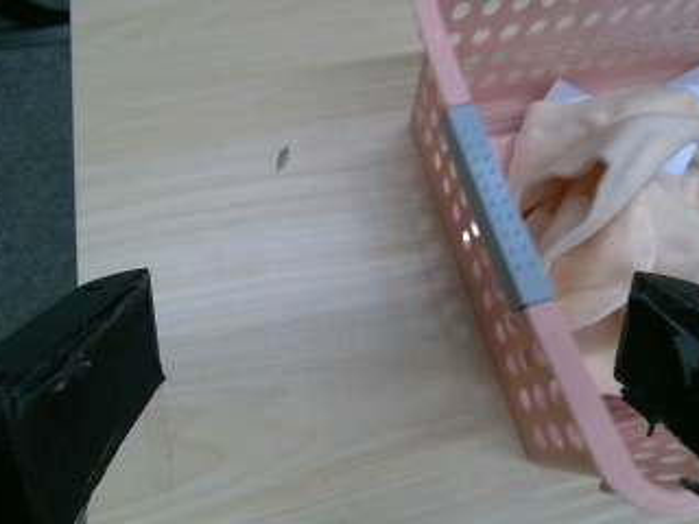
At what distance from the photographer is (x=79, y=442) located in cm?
6.6

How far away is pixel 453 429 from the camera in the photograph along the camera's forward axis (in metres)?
0.216

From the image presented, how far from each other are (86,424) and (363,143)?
22.6 centimetres

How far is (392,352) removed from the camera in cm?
22.7

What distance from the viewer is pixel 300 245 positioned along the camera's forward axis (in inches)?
9.60

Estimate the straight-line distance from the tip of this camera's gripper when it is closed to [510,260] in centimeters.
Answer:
6.2

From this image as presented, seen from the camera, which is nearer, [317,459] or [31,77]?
[317,459]

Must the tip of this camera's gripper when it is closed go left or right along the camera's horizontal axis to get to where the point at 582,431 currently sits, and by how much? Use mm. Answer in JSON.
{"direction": "right", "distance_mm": 60}

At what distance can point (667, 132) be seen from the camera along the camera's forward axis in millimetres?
201

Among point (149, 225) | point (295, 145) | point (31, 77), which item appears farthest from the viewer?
point (31, 77)

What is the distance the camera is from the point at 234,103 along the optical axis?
0.899 feet

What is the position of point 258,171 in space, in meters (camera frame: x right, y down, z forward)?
(-0.050, -0.049, 0.258)

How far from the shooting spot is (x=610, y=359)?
0.213 metres

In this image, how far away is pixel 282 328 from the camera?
0.747 feet

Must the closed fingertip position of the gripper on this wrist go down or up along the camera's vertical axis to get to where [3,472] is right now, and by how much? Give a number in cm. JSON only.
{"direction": "down", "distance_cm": 1.8}

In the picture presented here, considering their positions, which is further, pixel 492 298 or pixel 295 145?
pixel 295 145

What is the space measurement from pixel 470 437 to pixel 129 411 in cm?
17.3

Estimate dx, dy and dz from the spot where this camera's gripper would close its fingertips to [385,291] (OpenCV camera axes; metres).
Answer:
(0.010, 0.007, 0.124)

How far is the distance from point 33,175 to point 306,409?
3.245ft

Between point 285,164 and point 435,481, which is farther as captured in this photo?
point 285,164

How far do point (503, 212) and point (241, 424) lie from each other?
0.471 ft

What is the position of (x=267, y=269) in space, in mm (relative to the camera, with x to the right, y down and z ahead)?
(-41, 4, 238)

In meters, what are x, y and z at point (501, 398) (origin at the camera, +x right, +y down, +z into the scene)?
(0.071, 0.064, 0.221)

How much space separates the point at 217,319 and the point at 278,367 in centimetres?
3.8

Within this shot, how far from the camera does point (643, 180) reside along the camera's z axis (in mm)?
195

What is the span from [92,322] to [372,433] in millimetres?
165

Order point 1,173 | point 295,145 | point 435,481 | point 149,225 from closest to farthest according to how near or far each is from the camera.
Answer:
point 435,481
point 149,225
point 295,145
point 1,173
